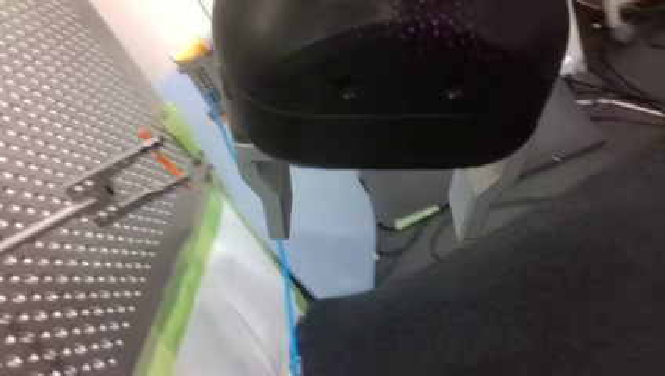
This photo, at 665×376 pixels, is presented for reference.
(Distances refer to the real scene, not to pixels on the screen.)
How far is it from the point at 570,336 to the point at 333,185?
26.28 inches

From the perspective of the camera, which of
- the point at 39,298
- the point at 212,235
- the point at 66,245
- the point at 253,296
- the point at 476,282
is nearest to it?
the point at 39,298

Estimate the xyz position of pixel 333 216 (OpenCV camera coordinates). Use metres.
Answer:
(-0.011, 0.033, 1.134)

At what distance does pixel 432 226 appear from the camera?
1251 mm

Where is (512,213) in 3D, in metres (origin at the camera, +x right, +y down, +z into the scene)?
(0.421, 0.026, 1.154)

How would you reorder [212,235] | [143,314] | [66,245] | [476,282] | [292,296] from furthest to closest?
[292,296] > [476,282] > [212,235] > [143,314] > [66,245]

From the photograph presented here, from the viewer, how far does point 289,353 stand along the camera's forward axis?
2.612 feet

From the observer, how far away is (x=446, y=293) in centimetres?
79.4

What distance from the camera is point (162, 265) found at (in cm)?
51.2

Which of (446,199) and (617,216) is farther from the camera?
(446,199)

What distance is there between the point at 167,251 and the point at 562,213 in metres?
0.645

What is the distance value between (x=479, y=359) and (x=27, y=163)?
0.619m

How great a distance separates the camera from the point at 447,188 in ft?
4.198

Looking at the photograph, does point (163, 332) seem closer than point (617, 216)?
Yes

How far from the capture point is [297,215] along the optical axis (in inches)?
39.37

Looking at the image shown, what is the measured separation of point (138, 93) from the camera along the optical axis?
645mm

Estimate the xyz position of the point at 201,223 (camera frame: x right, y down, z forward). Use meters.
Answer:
(-0.184, 0.027, 0.643)

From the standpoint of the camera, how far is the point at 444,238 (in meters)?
1.195

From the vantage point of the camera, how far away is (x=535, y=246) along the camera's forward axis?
30.97 inches

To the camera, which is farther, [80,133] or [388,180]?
[388,180]

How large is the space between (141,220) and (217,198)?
222 mm

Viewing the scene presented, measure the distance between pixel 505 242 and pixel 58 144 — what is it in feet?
2.230

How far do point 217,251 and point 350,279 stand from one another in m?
0.482
